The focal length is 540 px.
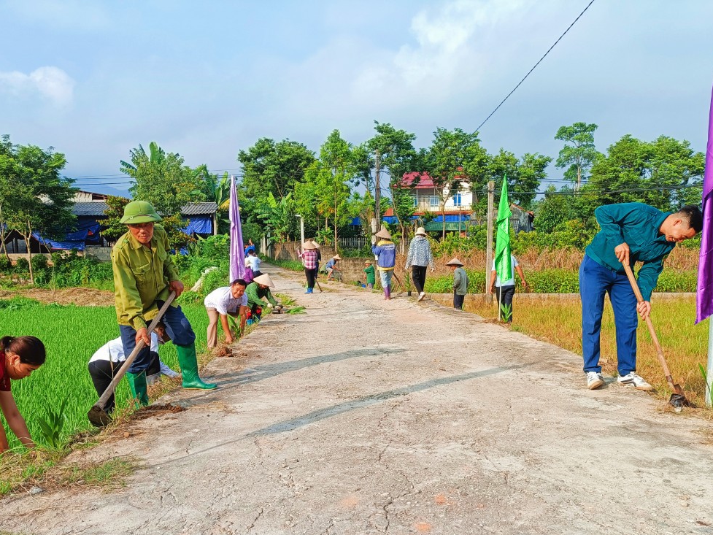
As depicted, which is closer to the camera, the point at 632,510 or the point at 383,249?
the point at 632,510

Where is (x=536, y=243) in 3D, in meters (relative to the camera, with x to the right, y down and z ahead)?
(7.53, -1.01, 22.41)

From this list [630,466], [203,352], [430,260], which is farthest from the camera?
[430,260]

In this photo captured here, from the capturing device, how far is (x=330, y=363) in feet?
19.4

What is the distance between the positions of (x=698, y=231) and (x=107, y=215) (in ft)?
86.8

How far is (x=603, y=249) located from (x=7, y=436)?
4.67 metres

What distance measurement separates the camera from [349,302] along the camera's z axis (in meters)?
12.4

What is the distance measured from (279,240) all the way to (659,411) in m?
33.0

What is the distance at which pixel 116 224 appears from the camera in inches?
913

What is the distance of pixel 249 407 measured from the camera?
168 inches

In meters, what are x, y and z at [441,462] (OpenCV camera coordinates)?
(0.47, 1.08, 3.00)

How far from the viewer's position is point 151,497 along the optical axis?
8.73ft

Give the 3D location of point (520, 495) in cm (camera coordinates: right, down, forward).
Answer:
(79, 109, 257)

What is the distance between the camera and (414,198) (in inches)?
1405

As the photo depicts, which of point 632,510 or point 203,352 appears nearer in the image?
point 632,510

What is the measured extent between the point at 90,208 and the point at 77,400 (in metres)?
27.9

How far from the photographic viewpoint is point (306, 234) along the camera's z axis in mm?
33385

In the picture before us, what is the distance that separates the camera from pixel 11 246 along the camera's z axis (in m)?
28.8

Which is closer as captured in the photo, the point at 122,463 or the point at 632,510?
the point at 632,510

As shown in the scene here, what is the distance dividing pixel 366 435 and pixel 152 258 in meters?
2.24

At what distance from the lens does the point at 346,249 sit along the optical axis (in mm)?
29675

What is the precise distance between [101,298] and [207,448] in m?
17.7

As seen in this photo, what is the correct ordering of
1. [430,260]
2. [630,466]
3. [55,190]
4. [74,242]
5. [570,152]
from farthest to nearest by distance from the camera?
[570,152], [74,242], [55,190], [430,260], [630,466]
